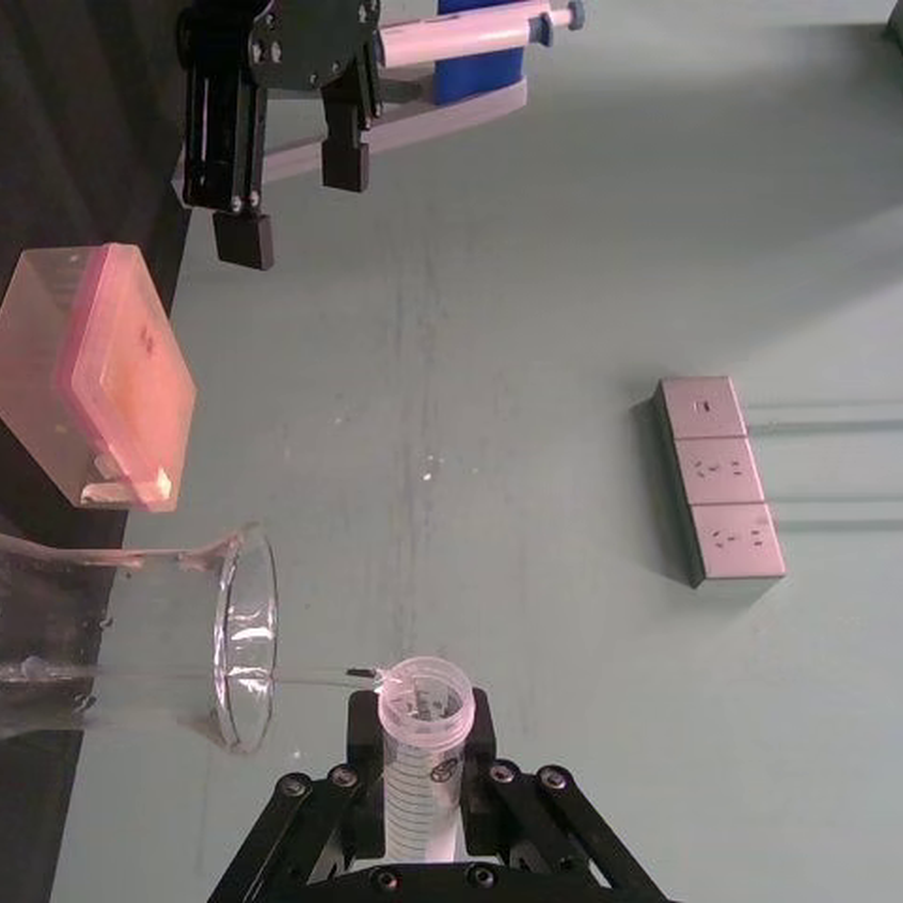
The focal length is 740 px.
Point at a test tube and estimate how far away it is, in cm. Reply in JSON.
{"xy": [427, 704], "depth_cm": 14.7}
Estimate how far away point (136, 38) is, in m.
0.490
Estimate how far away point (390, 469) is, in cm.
89.0
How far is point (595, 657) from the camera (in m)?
0.772
